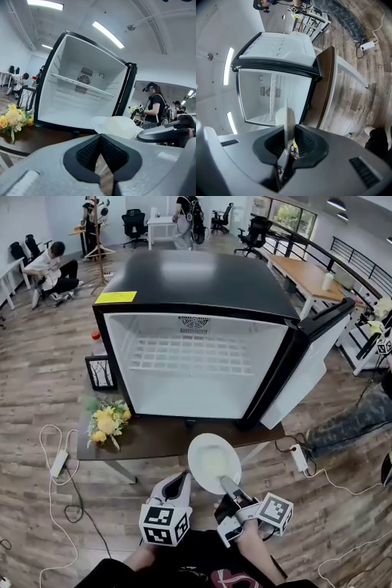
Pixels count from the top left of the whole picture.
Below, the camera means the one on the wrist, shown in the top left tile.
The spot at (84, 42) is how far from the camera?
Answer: 26.2 centimetres
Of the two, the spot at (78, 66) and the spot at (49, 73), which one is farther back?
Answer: The spot at (78, 66)
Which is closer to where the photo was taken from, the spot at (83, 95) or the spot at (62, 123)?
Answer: The spot at (62, 123)
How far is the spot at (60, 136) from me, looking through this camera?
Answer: 26.0 centimetres
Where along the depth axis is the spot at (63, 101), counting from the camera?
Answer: 45.6 centimetres
